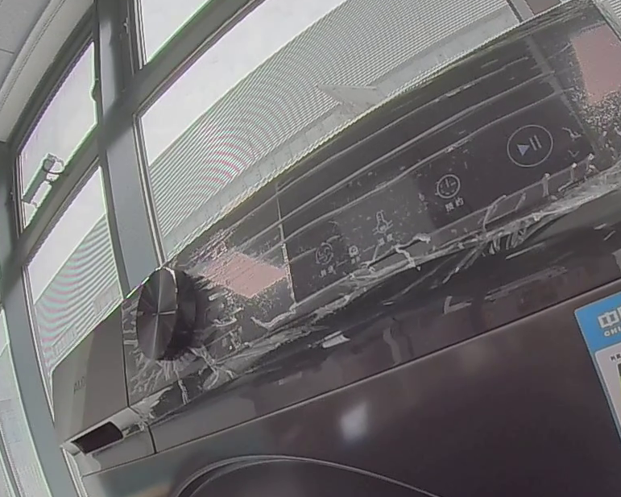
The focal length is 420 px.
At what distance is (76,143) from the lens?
2.032 m

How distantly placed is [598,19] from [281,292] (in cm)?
19.4

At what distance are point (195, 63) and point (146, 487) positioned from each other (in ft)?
5.206

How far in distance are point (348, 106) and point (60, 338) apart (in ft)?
6.266

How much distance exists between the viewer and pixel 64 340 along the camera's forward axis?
2082 mm

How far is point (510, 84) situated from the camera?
0.509 ft

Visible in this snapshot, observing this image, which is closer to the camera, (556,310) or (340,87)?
(556,310)

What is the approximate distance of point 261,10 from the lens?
140.4 centimetres

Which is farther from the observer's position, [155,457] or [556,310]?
[155,457]

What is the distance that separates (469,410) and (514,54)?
156 mm

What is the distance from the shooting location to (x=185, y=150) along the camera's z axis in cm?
157.6

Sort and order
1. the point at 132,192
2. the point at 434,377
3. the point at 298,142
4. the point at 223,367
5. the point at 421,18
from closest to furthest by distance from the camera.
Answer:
1. the point at 434,377
2. the point at 223,367
3. the point at 421,18
4. the point at 298,142
5. the point at 132,192

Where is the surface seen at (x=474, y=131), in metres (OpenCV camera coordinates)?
(0.065, -0.050, 0.162)

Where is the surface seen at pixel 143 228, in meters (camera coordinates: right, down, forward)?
(-0.631, -0.082, 1.611)

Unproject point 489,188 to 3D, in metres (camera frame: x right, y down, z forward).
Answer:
(0.068, -0.025, 0.152)

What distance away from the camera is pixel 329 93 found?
3.909 ft

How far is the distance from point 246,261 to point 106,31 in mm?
2186

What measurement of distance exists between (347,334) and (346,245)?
42mm

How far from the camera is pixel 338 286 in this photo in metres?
0.191

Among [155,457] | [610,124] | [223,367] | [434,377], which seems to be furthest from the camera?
[155,457]

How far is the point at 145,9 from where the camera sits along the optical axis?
1916mm

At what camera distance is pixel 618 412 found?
0.120 metres

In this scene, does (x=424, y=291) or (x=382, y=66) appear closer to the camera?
(x=424, y=291)
